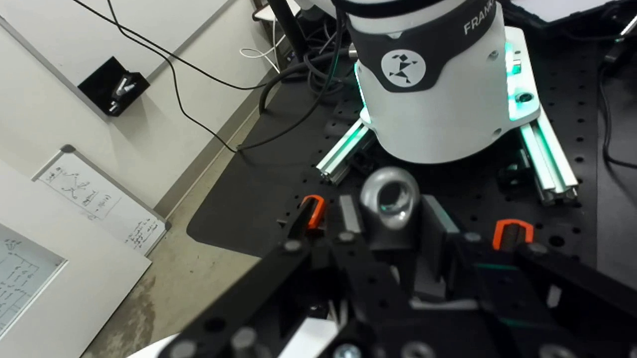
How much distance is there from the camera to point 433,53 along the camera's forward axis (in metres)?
0.286

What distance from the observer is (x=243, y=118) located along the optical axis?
198.1cm

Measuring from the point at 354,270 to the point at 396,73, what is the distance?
0.242 meters

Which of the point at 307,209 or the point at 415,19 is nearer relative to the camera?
the point at 415,19

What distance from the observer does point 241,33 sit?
1869 millimetres

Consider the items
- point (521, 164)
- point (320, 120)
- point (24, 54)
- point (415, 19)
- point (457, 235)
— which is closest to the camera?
point (457, 235)

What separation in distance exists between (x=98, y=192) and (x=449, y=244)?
1600mm

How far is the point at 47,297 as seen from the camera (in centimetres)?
131.8

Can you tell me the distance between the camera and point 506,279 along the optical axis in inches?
3.89

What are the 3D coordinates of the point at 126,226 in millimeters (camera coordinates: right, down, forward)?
(-814, 203, 1557)

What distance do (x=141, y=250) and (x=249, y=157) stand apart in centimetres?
131.0

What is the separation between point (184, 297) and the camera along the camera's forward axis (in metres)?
1.436

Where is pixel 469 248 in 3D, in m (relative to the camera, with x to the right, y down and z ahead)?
(0.051, 0.024, 0.124)

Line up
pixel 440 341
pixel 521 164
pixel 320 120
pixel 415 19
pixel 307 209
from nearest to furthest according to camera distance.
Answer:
1. pixel 440 341
2. pixel 415 19
3. pixel 521 164
4. pixel 307 209
5. pixel 320 120

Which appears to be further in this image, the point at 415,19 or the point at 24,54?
the point at 24,54

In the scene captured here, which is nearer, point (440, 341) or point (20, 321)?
point (440, 341)

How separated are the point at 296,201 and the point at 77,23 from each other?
132.7 cm

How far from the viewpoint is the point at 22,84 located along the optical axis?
4.001ft

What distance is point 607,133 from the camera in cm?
35.2

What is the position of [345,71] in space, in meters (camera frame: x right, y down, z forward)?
(0.036, -0.143, 0.486)

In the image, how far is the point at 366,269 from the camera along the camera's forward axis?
102 millimetres

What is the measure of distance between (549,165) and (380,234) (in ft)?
0.798

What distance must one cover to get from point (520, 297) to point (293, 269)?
0.060 meters
